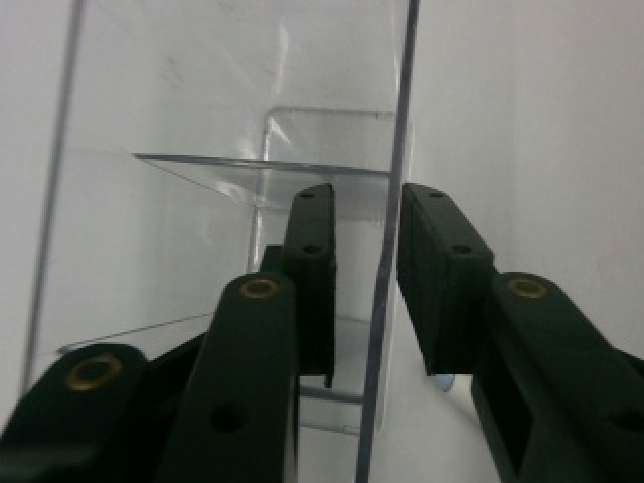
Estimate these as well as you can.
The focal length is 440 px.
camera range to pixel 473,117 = 17 centimeters
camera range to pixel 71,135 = 20 centimeters
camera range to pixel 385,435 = 17 centimeters
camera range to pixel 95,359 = 6 centimeters
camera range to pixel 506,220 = 16 centimeters
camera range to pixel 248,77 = 19 centimeters
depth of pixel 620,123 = 16 centimeters
